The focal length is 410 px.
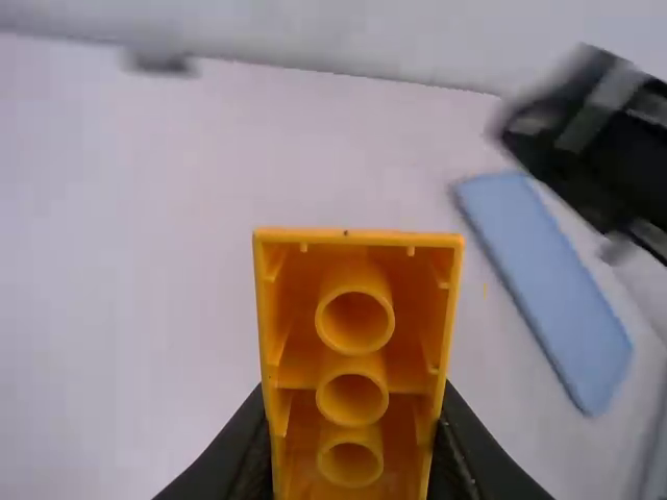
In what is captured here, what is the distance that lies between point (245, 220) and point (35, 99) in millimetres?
181

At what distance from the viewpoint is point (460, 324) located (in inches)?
18.94

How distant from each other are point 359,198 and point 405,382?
0.413 meters

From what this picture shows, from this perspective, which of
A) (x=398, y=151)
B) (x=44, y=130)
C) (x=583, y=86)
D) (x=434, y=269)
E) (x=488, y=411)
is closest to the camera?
(x=434, y=269)

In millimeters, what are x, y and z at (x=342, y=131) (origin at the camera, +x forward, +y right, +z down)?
(521, 0, -157)

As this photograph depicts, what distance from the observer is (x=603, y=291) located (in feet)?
2.528

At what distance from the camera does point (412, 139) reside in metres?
0.619

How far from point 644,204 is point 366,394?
192 mm

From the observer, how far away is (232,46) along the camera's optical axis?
0.467 metres

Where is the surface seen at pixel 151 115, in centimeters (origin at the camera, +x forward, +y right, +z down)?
(36.3, -17.2, -12.5)

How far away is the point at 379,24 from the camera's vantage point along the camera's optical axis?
557 mm

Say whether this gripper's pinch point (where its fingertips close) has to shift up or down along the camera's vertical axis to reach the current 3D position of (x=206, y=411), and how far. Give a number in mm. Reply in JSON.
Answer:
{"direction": "down", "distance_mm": 74}

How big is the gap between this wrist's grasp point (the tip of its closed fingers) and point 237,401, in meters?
0.223

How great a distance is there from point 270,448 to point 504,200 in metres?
0.699

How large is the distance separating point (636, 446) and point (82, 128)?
2.587 ft

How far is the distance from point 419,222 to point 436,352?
18.39 inches

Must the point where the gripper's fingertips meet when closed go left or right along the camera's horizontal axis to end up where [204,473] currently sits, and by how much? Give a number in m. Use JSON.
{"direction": "left", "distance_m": 0.019}

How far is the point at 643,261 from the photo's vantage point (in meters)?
0.805

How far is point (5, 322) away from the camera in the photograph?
0.236 m

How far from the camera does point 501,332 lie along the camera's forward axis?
1.716 ft

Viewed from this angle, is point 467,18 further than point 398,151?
Yes

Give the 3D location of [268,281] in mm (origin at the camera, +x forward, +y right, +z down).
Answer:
(67, -12, 5)

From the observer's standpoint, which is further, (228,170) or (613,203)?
(228,170)

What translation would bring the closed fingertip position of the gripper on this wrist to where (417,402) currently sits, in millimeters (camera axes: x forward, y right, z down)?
(-16, 14, -6)

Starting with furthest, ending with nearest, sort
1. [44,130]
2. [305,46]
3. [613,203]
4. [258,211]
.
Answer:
[305,46], [258,211], [44,130], [613,203]

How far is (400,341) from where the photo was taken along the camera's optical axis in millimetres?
81
